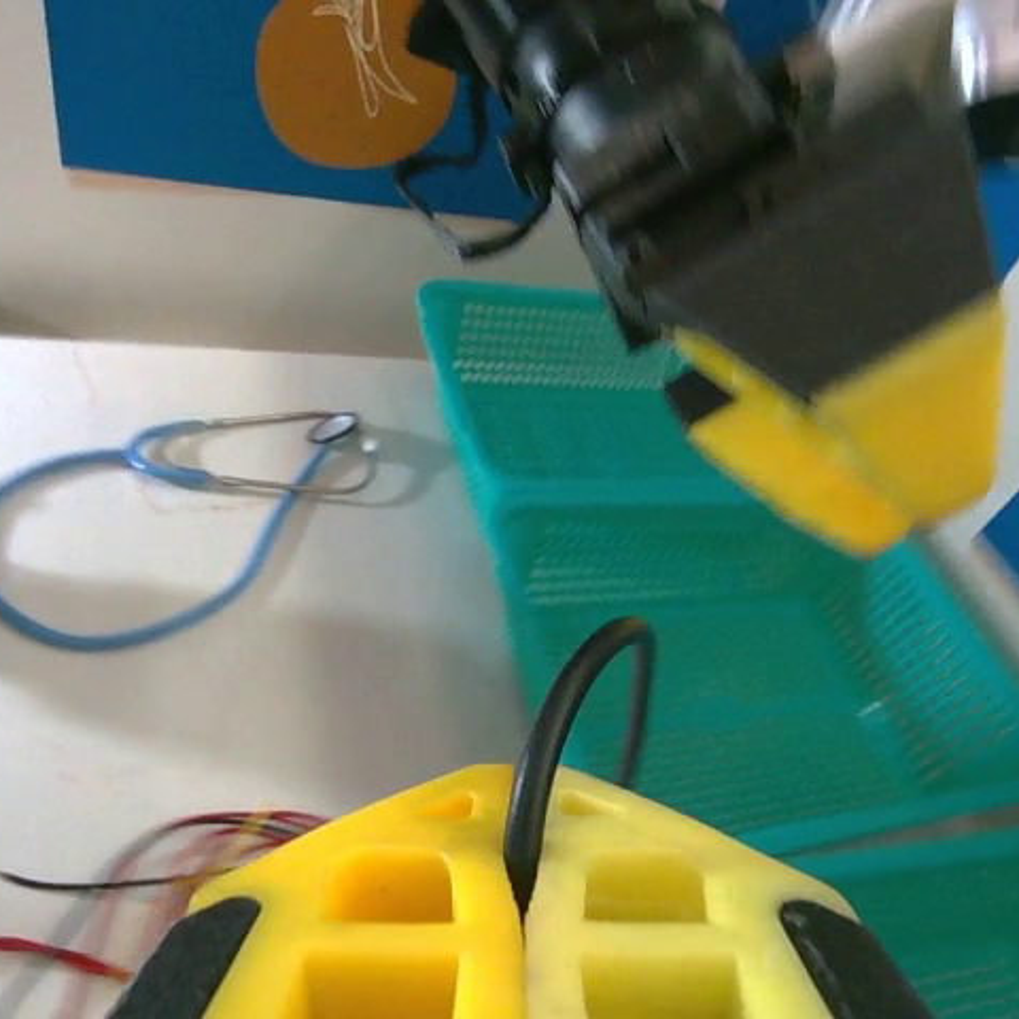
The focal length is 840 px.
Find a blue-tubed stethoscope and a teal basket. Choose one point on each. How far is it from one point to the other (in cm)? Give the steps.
Blue-tubed stethoscope: at (334, 429), depth ≈ 71.1 cm
Teal basket: at (835, 701), depth ≈ 65.0 cm
Offset across the image ≈ 45.9 cm
Depth offset = 71.1 - 65.0 = 6.1 cm
Straight-line distance = √(offset across the image² + depth offset²) = √(45.9² + 6.1²) = 46.3 cm
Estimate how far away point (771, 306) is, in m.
0.146
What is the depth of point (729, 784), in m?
0.575
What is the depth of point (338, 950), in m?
0.060
